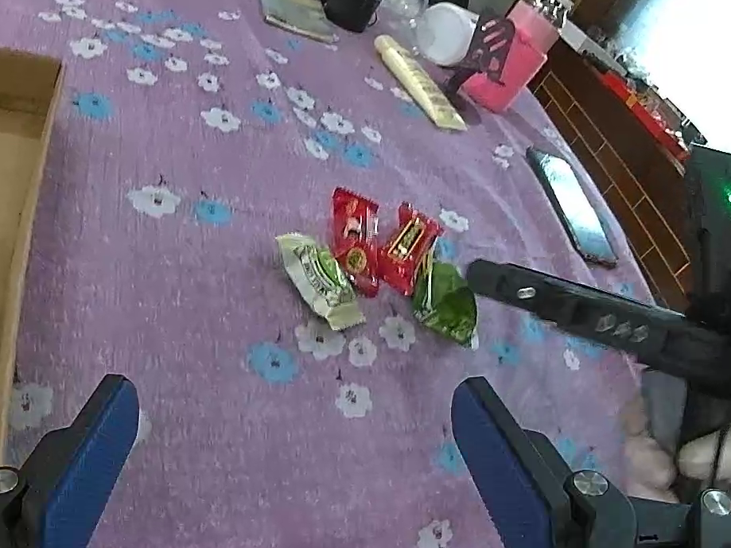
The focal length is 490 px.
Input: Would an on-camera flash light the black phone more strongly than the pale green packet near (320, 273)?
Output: no
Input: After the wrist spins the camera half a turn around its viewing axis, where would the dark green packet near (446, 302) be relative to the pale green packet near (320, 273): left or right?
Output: left
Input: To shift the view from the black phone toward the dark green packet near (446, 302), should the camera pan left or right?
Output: left
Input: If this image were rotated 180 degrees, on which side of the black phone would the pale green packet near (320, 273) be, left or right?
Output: right
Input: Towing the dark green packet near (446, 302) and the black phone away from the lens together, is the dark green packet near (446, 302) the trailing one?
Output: yes
